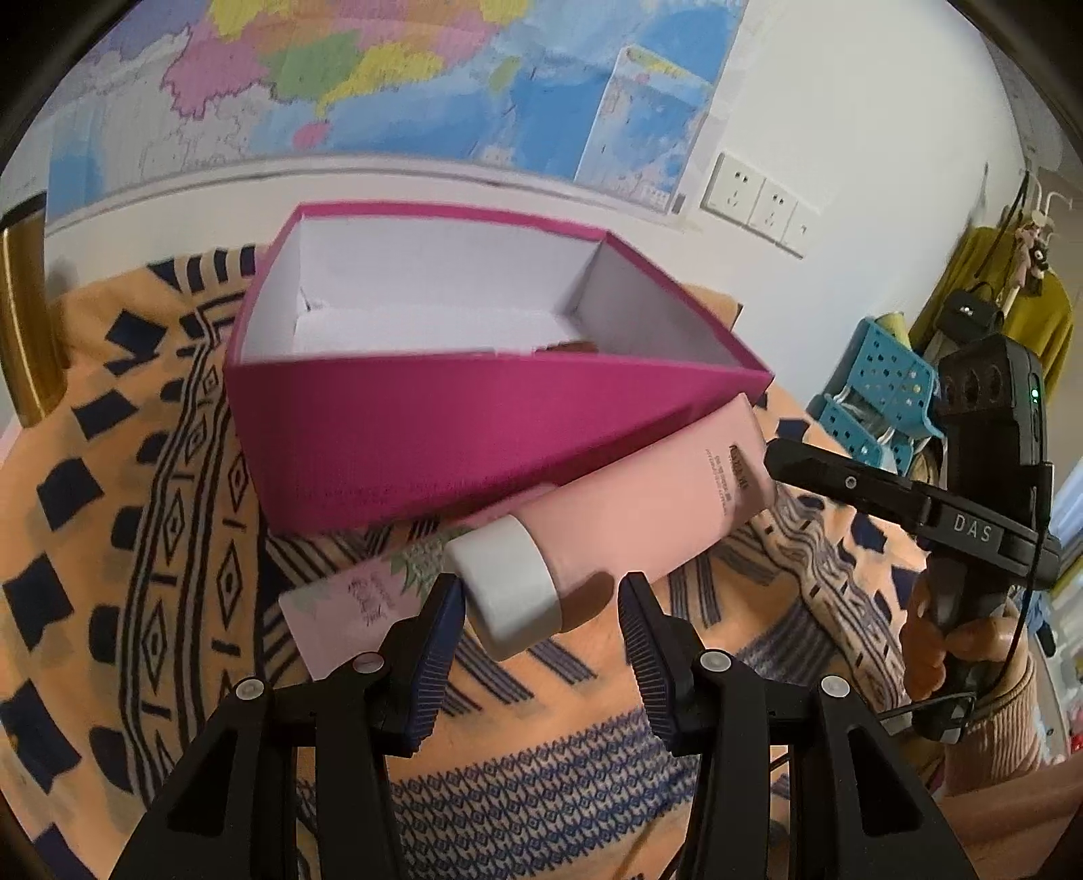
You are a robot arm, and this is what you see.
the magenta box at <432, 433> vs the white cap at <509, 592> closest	The white cap.
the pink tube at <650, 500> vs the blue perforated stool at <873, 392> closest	The pink tube.
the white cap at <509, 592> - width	2.5 cm.
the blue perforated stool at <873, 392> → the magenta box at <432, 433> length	96.1 cm.
